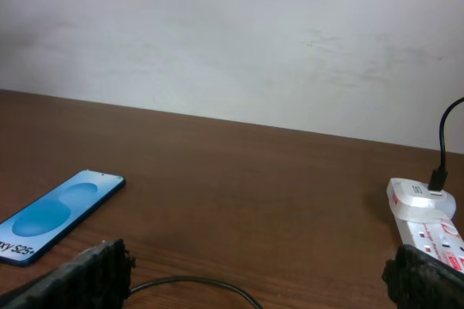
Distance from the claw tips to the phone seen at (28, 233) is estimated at 332 millimeters.
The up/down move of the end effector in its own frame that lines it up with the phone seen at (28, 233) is 133 millimeters down.
